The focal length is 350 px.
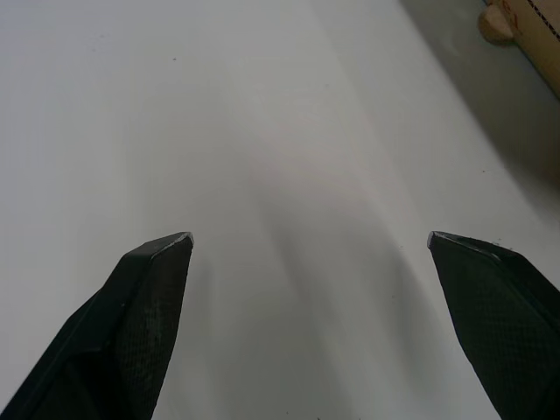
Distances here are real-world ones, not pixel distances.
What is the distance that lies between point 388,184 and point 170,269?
3.60 inches

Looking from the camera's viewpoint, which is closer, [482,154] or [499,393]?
[499,393]

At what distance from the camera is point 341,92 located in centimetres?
15.1

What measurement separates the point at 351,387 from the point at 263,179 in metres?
0.082

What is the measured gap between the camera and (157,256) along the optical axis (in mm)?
75

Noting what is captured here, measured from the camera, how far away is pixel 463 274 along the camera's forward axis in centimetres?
8.2

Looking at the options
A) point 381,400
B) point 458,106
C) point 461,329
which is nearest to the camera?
point 461,329

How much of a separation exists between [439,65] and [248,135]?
0.093 meters

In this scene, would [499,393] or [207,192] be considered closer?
[499,393]

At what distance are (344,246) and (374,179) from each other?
1.18 inches

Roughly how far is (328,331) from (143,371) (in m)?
0.072

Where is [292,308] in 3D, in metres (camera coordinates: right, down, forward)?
(0.004, 0.035, 0.125)

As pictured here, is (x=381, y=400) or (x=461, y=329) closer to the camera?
(x=461, y=329)

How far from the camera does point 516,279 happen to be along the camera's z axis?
66 millimetres

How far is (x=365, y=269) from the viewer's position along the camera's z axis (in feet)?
0.417

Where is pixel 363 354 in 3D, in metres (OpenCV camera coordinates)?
(0.028, 0.050, 0.119)

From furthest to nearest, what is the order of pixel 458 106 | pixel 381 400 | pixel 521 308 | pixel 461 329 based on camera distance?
pixel 458 106
pixel 381 400
pixel 461 329
pixel 521 308

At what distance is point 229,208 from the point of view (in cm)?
13.8

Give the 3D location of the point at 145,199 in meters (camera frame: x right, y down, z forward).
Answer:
(-0.055, -0.004, 0.140)

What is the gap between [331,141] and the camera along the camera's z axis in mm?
144

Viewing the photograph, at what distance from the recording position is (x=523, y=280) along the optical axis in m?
0.066

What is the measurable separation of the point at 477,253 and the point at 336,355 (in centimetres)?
6.4

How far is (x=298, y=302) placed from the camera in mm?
126
